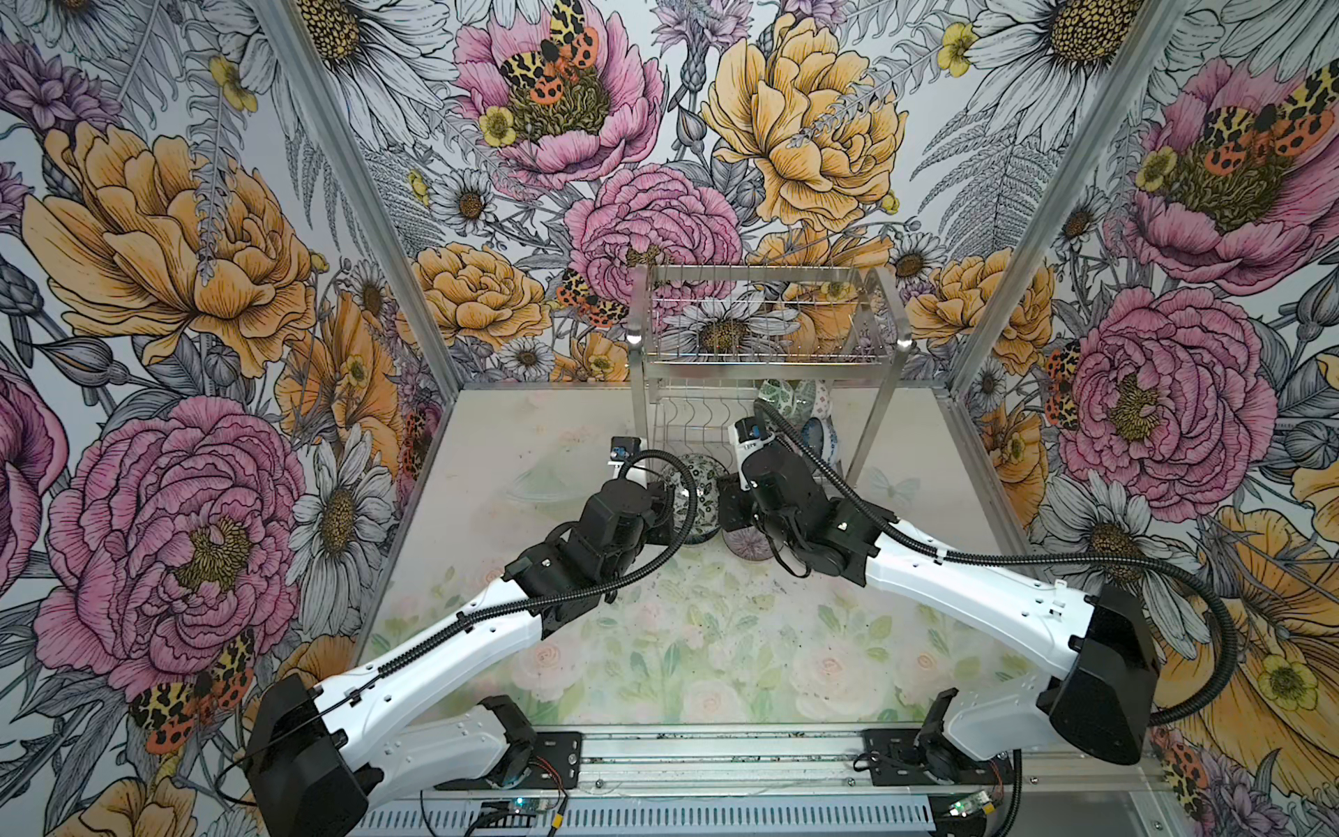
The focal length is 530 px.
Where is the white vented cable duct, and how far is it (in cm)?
(878, 815), 71.9 cm
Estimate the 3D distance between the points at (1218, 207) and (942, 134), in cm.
37.9
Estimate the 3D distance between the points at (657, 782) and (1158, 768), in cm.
71.9
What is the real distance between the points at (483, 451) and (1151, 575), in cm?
115.7
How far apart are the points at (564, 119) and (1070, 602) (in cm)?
91.3
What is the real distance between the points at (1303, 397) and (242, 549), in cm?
126.0
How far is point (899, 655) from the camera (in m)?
0.854
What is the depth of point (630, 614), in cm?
89.2
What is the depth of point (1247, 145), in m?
0.639
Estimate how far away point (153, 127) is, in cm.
55.5
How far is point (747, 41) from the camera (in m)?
0.767
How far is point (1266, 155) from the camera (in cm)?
61.8
